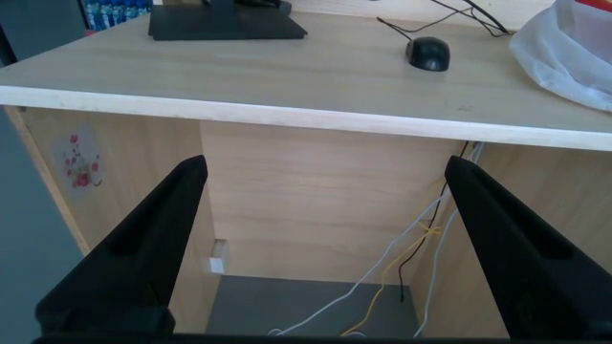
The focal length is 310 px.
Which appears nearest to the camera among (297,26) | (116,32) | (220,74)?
(220,74)

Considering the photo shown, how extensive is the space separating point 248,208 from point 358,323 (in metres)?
0.554

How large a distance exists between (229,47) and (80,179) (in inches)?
9.97

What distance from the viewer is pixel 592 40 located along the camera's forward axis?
32.5 cm

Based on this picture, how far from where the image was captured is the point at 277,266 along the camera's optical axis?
112.4 cm

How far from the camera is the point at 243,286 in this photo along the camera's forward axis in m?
1.121

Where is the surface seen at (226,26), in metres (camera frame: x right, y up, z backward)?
(-0.124, 0.228, -0.460)

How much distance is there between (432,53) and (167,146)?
0.497 meters

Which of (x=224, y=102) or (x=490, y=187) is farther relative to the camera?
(x=224, y=102)

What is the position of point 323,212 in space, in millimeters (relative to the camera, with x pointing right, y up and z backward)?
(50, -114, -963)

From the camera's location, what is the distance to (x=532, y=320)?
80mm

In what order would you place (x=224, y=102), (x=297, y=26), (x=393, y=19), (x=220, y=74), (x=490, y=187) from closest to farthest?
(x=490, y=187)
(x=224, y=102)
(x=220, y=74)
(x=297, y=26)
(x=393, y=19)

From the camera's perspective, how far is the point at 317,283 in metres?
1.141

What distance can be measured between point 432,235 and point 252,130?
2.184ft

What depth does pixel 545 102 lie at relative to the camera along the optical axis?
0.336m

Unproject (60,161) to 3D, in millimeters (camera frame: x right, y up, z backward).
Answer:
(-279, 17, -339)

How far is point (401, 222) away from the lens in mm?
985

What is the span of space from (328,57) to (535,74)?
25.1 cm

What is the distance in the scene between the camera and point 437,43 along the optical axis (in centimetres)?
40.3

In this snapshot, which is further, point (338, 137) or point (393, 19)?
point (338, 137)

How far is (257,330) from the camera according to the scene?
1.018 meters

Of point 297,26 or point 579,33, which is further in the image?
point 297,26

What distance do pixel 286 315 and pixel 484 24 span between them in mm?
1009
